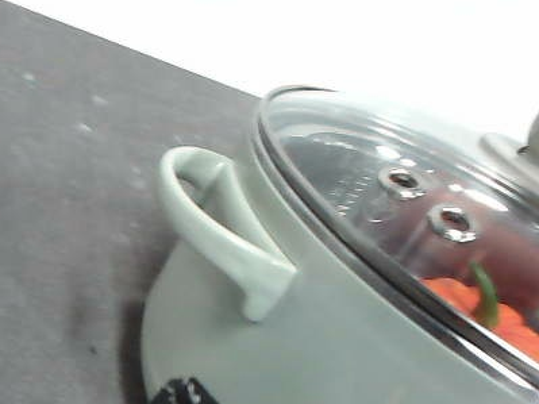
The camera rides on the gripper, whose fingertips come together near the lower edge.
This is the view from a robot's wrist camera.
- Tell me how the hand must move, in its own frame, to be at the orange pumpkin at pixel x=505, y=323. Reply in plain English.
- Go 14.5 cm right, 4.5 cm down and 13.7 cm forward.
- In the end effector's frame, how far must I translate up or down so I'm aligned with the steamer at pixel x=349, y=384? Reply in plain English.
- The TCP, moving up or down in the gripper frame to center on the steamer at pixel x=349, y=384, needs to go 2.5 cm down.
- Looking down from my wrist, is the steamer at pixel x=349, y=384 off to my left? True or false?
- False.
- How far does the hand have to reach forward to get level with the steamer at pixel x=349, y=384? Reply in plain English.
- That'd be 4.8 cm.
